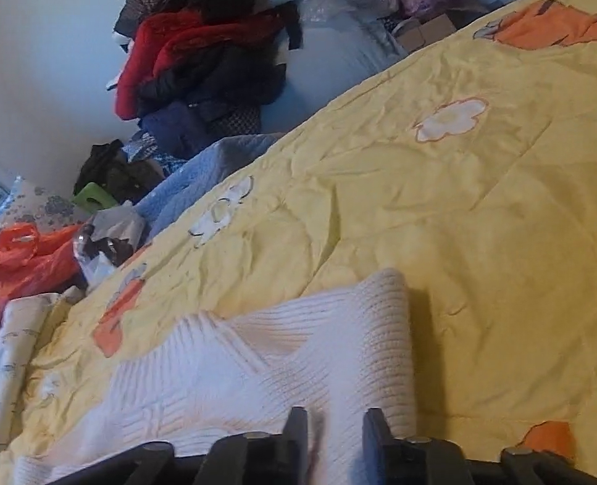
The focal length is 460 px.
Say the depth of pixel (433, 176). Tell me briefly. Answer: The distance between the lens and pixel (433, 176) is 30.2 cm.
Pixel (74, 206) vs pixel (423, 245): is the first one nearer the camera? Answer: no
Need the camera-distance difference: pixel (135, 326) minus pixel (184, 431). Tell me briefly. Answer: In this image, pixel (135, 326) is behind pixel (184, 431) by roughly 20.3 cm.
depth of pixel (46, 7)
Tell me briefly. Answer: The distance from the camera to pixel (46, 7) is 199.3 cm.
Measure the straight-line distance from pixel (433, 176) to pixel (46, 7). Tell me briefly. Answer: Pixel (433, 176) and pixel (46, 7) sit about 257.4 cm from each other.
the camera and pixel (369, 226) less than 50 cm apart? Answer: yes
